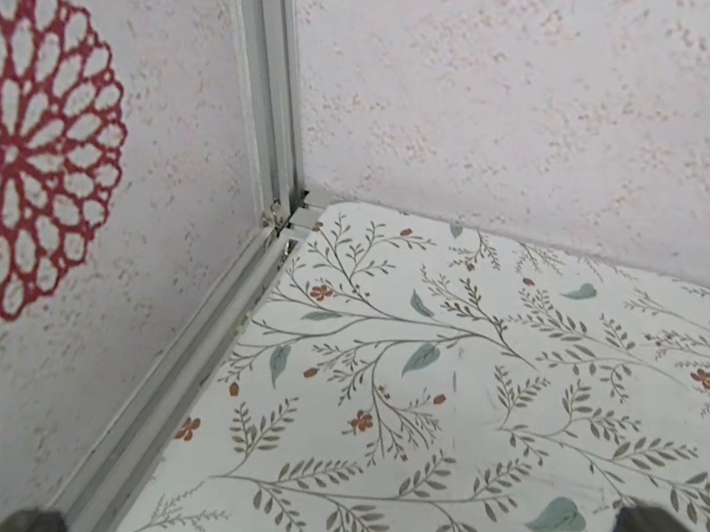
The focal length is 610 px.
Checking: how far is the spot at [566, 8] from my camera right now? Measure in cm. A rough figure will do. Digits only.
40
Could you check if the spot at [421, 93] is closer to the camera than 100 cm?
Yes.
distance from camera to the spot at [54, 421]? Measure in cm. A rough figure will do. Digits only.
38
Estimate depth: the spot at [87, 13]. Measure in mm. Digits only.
321
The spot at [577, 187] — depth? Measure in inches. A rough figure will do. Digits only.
19
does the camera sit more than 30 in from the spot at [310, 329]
No.
